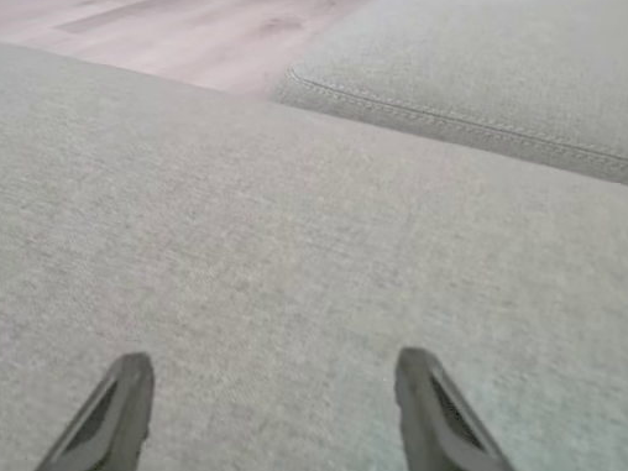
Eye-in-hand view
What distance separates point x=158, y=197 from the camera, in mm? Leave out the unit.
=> 185
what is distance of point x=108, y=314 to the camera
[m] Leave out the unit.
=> 0.13
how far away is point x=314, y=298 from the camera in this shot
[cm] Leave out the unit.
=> 15
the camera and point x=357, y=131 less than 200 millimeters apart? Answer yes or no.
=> no
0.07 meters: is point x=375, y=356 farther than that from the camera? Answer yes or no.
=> yes
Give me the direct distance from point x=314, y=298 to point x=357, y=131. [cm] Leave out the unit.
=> 14
